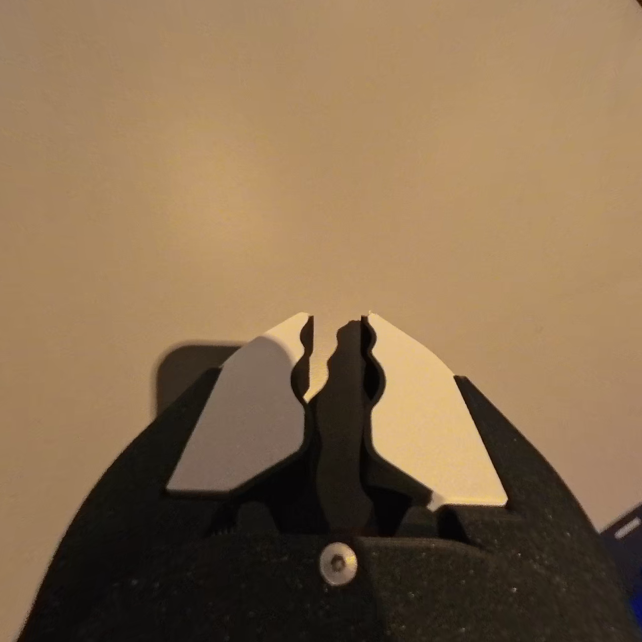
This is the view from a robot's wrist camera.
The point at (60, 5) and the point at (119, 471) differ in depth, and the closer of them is the point at (119, 471).
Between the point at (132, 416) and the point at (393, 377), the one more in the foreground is the point at (393, 377).
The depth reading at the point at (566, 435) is 15 centimetres.
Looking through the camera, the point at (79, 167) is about 16 centimetres away.
